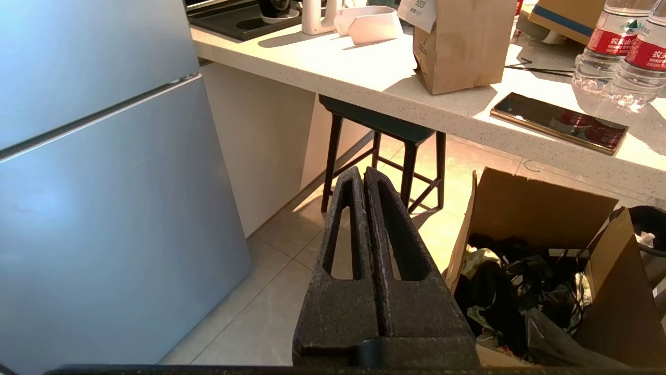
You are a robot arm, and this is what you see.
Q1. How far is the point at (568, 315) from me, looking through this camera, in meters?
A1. around 0.974 meters

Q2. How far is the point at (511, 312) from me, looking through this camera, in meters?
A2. around 0.994 meters

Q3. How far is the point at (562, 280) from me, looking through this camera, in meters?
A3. around 1.013 meters

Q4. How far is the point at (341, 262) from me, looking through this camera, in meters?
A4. around 1.291 meters

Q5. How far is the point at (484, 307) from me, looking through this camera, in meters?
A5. around 0.982 meters

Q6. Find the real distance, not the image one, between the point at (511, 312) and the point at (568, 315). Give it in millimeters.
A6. around 161 millimeters

